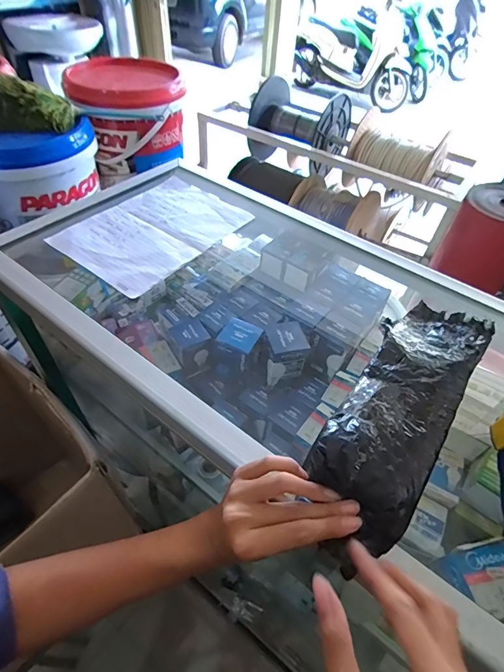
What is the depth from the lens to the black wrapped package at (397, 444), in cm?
32.2
